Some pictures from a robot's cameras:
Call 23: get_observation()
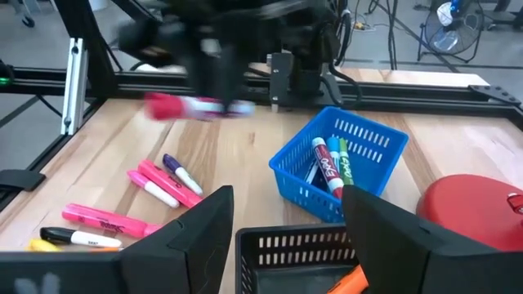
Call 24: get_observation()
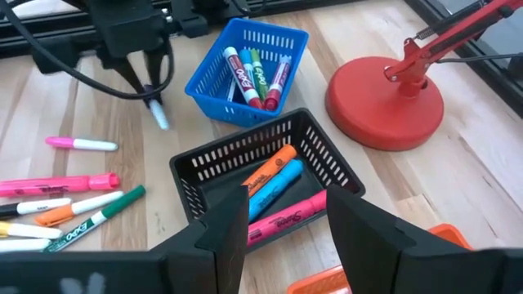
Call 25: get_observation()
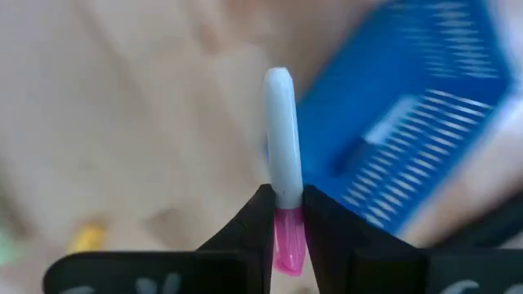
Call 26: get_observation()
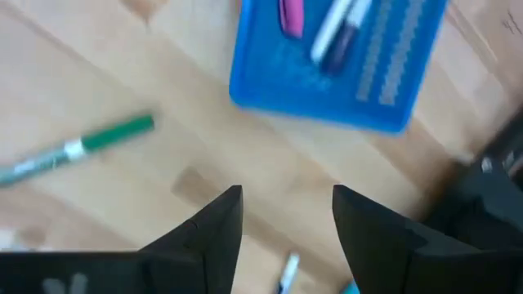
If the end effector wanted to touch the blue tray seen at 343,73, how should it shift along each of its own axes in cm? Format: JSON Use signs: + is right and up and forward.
{"right_cm": 5.1, "up_cm": 3.8, "forward_cm": 11.5}

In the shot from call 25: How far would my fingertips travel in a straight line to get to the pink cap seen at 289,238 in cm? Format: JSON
{"result_cm": 1.8}

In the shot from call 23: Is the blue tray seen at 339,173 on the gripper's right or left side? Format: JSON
{"result": "right"}

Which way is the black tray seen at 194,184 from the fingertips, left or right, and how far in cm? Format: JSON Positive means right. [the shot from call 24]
{"right_cm": -8.5}

